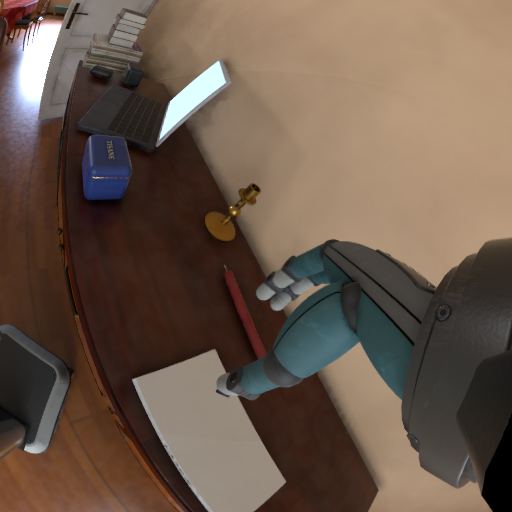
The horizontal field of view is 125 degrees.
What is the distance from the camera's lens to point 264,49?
0.512 metres

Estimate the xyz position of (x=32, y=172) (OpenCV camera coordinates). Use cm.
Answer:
(-162.0, -60.5, 108.0)

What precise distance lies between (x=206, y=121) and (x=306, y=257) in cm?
76.2

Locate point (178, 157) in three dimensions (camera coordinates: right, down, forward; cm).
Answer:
(-23.0, -29.3, 63.2)

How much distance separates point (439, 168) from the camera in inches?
12.60

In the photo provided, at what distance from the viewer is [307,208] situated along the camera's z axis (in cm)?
51.9

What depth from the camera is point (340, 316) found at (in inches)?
2.79

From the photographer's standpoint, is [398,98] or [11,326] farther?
[11,326]

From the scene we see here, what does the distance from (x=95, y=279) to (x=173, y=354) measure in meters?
0.181

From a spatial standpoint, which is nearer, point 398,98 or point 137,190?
point 398,98

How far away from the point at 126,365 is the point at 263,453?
0.274 meters

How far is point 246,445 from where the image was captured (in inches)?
11.89

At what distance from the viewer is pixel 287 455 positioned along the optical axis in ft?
1.170

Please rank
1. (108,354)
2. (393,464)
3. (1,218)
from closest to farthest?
(108,354) → (393,464) → (1,218)

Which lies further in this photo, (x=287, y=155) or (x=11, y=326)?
(x=11, y=326)

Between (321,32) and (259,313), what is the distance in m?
0.737

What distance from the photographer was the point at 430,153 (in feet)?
1.068

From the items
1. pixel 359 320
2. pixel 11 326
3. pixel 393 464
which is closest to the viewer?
pixel 359 320

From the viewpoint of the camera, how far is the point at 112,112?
1.683ft

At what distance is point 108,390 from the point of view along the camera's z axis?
0.851 ft

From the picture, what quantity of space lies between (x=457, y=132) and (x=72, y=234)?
0.725 m

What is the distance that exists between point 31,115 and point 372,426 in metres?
3.059

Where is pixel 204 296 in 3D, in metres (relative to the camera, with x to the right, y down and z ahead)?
(-0.102, 0.080, 0.456)
